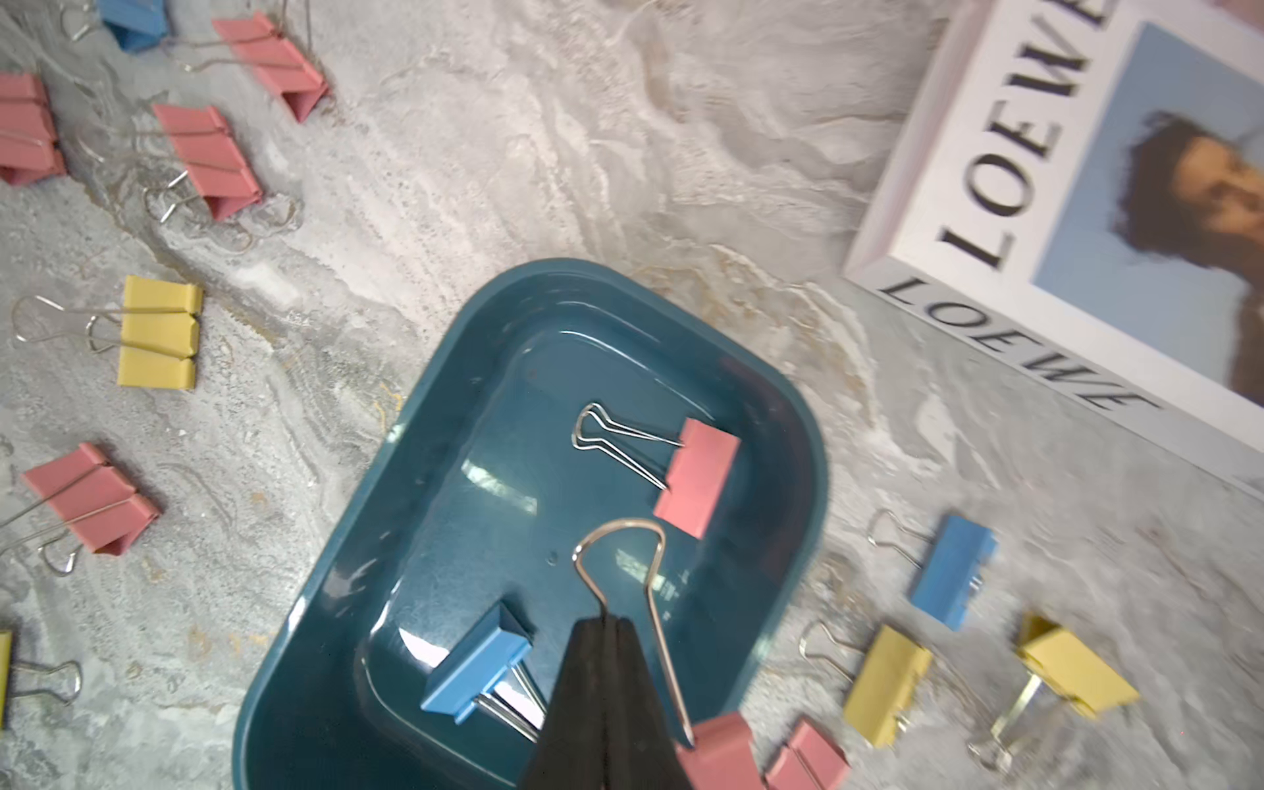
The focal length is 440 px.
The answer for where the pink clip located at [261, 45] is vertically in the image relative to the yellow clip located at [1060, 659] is up.
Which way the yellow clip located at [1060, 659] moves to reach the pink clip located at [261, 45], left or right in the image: left.
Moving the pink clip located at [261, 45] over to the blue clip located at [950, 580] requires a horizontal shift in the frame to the right.
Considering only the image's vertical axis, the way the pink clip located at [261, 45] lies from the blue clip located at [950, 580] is up.
